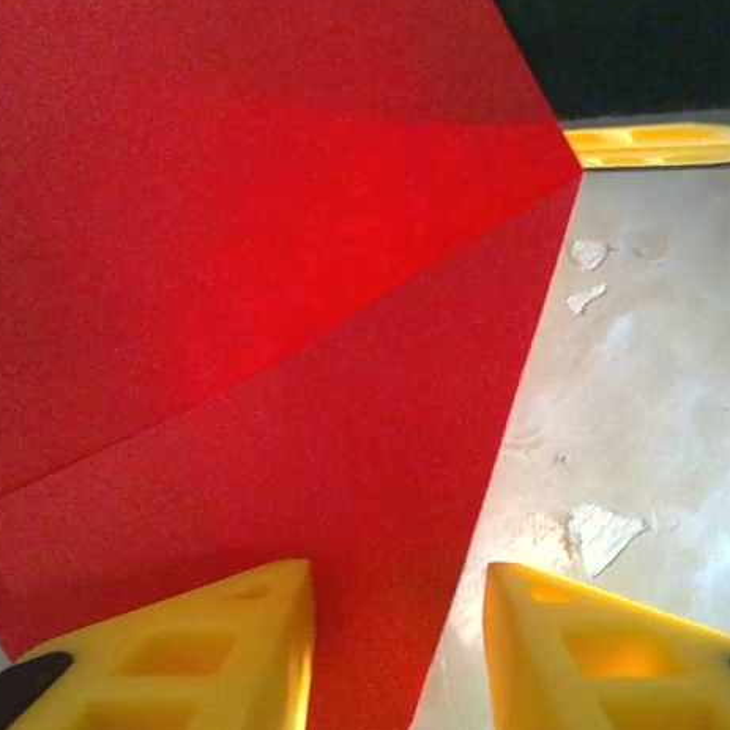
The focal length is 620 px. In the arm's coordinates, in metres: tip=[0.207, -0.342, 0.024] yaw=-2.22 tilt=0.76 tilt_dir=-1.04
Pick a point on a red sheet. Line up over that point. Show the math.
Red sheet: pixel (63, 305)
Spot straight below the gripper: (400, 592)
Error right in the image ≈ -0.050 m
Error up in the image ≈ 0.038 m
Image right, in the arm's axes = (cos(yaw), sin(yaw)) = (cos(-2.22), sin(-2.22)) = (-0.605, -0.797)
Image up, in the arm's axes = (-sin(yaw), cos(yaw)) = (0.797, -0.605)
Move = error right × image right + error up × image up = -0.050 × (-0.605, -0.797) + 0.038 × (0.797, -0.605) = (0.061, 0.017) m
Target = tip + move = (0.207, -0.342) + (0.061, 0.017) = (0.268, -0.325) m
Length of the move = √(0.061² + 0.017²) = 0.063 m
Lined up before the move (within 0.02 m)? 0.063 ≥ 0.02, so no
